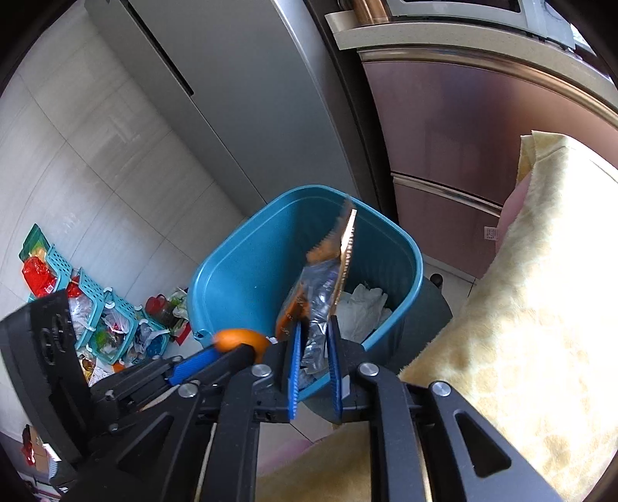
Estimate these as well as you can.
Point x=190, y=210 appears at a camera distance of 115.6cm.
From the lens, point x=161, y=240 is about 109.6cm away.
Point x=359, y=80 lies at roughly 37.5cm from the camera.
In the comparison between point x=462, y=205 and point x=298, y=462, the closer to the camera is point x=298, y=462.
